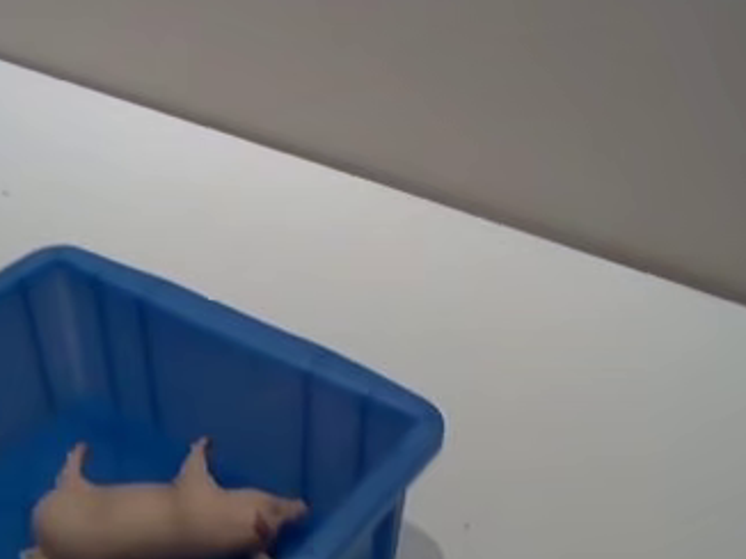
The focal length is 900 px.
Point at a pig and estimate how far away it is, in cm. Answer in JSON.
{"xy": [161, 521], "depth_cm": 31.0}
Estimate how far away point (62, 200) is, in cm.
51.7
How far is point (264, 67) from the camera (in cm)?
55.7
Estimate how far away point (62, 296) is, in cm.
35.4
